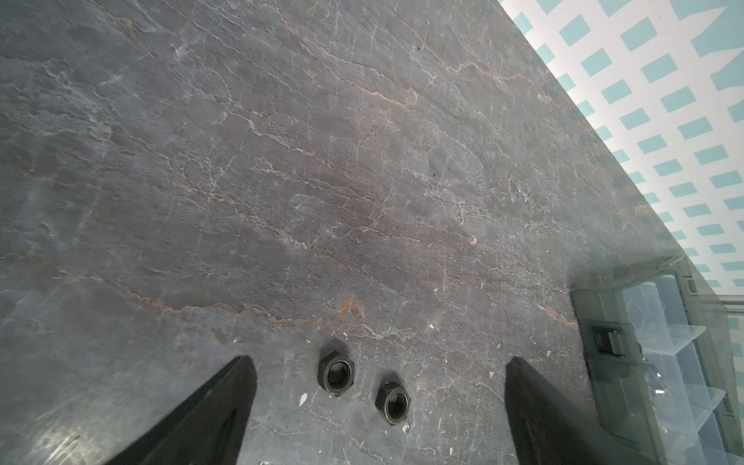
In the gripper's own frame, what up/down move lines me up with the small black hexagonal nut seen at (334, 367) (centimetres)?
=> down 6.4 cm
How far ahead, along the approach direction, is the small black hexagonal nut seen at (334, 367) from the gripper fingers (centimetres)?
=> 5.0 cm
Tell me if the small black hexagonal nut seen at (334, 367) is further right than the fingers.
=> no
